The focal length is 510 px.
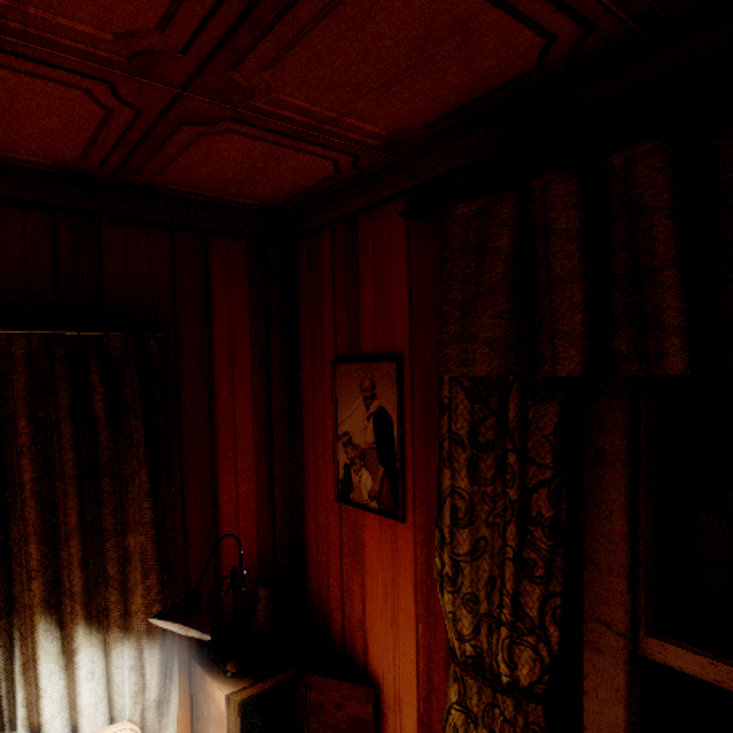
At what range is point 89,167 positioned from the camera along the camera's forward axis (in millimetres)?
1860

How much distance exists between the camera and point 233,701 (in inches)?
76.1

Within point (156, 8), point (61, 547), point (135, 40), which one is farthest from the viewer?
point (61, 547)

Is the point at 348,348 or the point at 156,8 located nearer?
the point at 156,8

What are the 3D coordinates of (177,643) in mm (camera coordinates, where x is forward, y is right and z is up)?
(2085, -807, -1184)

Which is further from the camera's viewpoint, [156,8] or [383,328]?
[383,328]

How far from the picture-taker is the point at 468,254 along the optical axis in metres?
1.47

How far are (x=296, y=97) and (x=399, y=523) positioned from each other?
1491 millimetres

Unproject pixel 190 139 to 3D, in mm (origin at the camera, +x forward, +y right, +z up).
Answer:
(1678, -577, 736)

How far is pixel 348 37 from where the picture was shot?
1222mm

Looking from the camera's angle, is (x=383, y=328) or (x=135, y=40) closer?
(x=135, y=40)

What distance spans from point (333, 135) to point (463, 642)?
165 centimetres

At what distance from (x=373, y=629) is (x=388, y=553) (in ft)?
1.19

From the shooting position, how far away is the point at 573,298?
1223mm

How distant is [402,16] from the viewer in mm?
1165

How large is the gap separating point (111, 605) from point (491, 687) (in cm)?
145

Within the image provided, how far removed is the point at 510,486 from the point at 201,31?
1.33 metres

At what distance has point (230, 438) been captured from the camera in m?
2.37

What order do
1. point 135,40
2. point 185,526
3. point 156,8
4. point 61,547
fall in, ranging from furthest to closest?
point 185,526
point 61,547
point 135,40
point 156,8

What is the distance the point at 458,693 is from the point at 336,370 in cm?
128

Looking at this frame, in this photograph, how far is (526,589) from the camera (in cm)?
138

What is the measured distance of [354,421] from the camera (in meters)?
2.17

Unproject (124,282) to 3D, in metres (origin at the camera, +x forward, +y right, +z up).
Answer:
(2.08, -1.00, 0.34)
